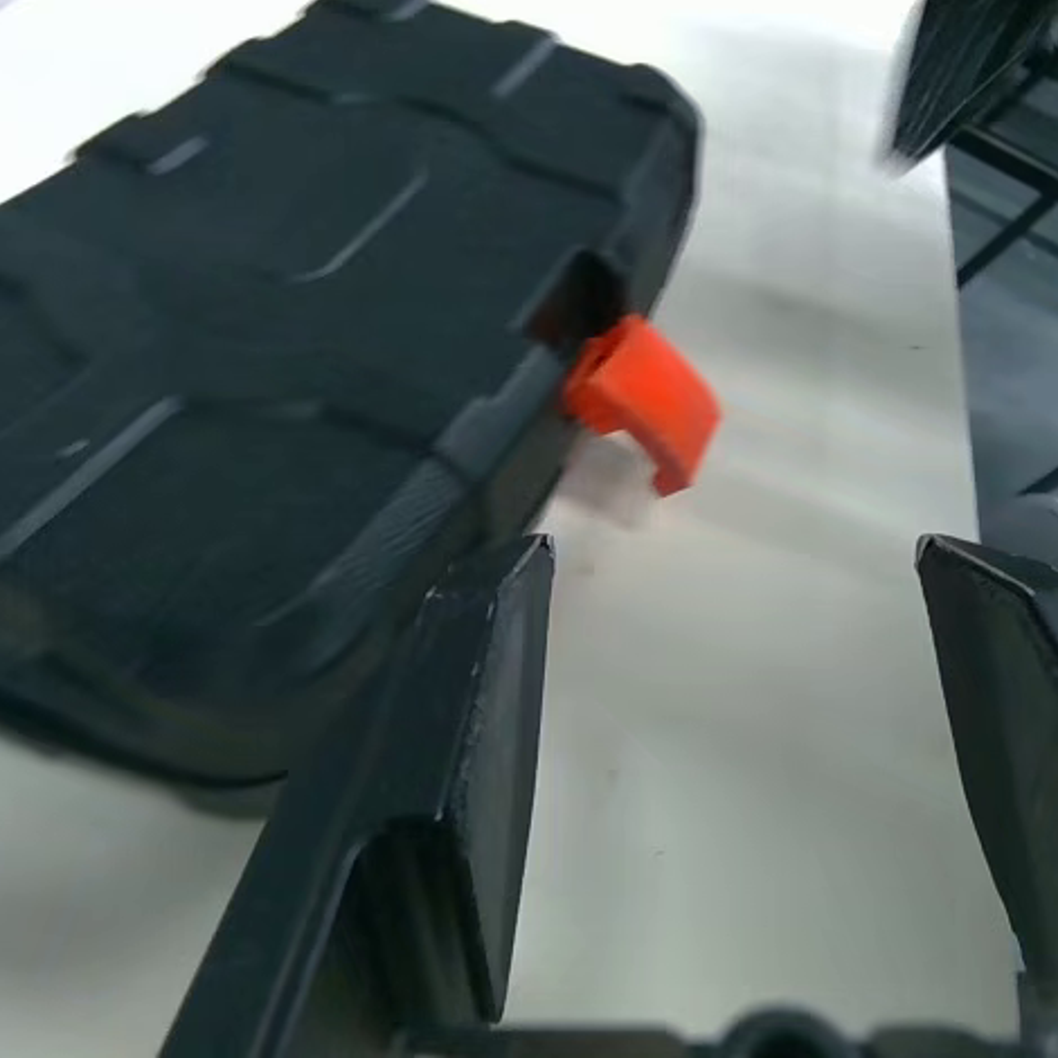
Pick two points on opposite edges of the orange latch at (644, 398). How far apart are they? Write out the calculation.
Physical size: about 3.6 cm
Opposite edges: (586, 346), (703, 452)
Size in the image = sqrt((703 - 586)^2 + (452 - 346)^2) = 158 px
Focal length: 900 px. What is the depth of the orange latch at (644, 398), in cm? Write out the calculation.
Distance = focal length * physical size / size in the image = 900 * 3.6 / 158 = 20.5 cm
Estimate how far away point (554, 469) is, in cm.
21.2
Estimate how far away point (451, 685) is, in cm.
6.6
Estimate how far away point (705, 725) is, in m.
0.200
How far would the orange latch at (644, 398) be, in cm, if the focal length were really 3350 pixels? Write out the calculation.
Distance = focal length * physical size / size in the image = 3350 * 3.6 / 158 = 76.3 cm
